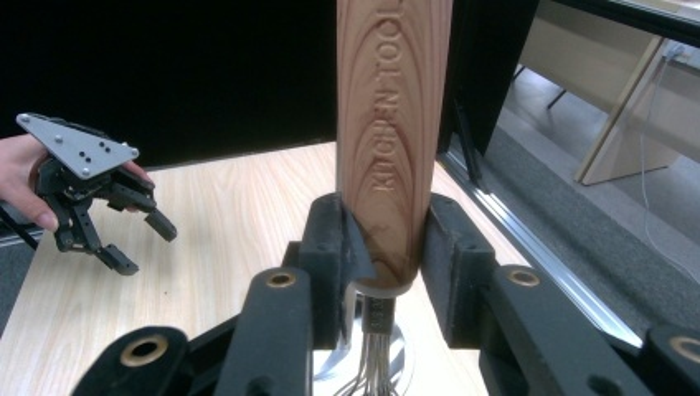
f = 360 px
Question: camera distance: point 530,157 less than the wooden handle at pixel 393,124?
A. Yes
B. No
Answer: B

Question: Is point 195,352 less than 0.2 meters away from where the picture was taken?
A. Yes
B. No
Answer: A

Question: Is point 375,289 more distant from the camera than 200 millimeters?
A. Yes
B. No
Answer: B

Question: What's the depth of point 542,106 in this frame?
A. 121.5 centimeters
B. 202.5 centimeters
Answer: B

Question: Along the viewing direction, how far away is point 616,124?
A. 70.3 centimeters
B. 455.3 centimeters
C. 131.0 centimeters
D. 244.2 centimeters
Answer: C

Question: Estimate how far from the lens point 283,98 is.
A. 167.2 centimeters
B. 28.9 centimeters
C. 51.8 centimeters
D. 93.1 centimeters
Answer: D

